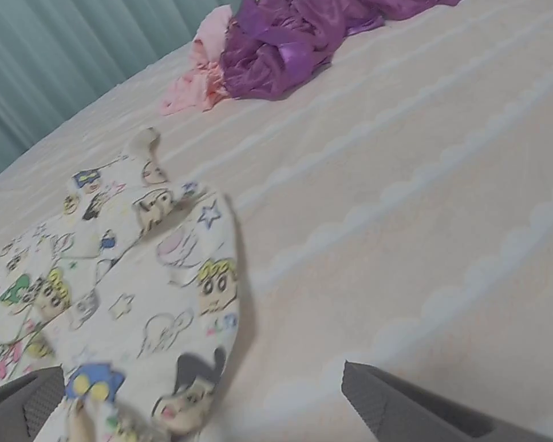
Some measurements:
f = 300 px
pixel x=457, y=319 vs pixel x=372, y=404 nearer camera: pixel x=372, y=404
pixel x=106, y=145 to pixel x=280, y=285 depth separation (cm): 31.3
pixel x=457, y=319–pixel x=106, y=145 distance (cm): 57.5
